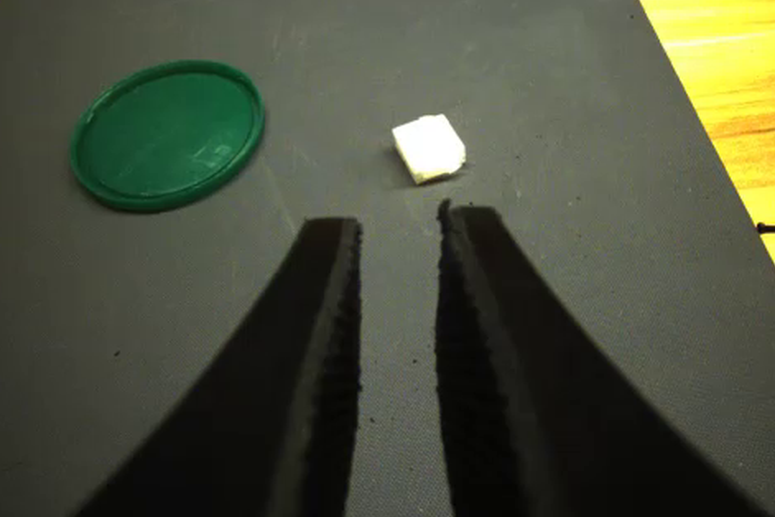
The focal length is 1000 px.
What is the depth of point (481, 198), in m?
0.346
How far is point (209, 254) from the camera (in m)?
0.342
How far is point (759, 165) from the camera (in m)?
0.348
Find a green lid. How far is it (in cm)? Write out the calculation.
Pixel: (175, 129)
Edge pixels: (79, 179), (256, 91)
Apparent size = √((256 − 79)² + (179 − 91)²) = 198 px
Actual size ≈ 7.4 cm
Depth = focal length × actual size ÷ apparent size = 1000 × 7.4 ÷ 198 = 37.4 cm
